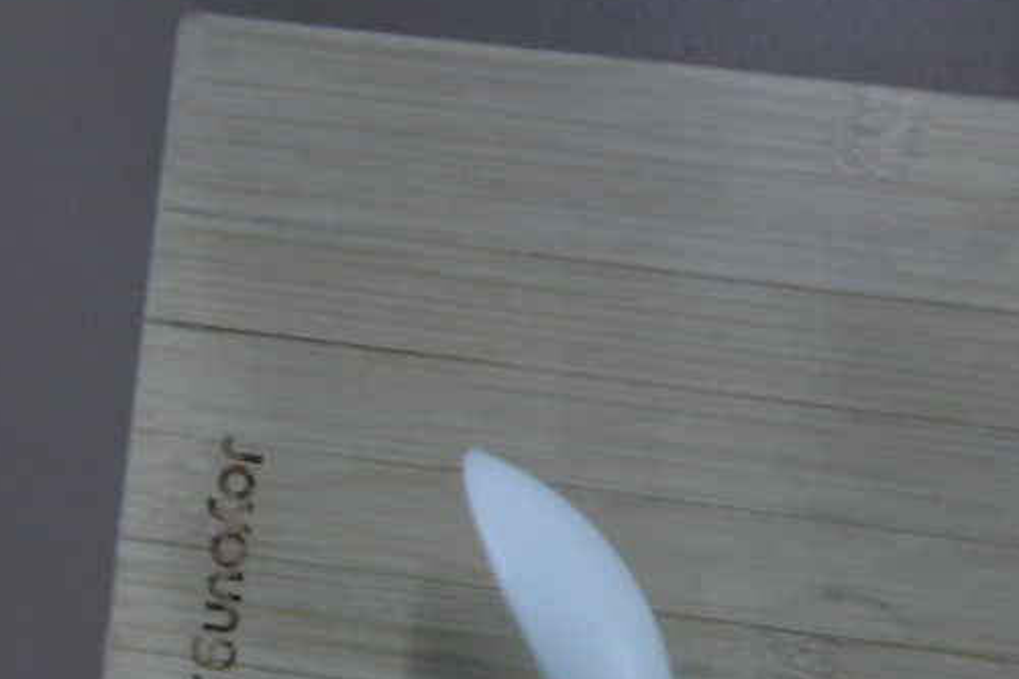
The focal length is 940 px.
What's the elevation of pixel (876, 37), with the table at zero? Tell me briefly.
It's 0.0 cm up.
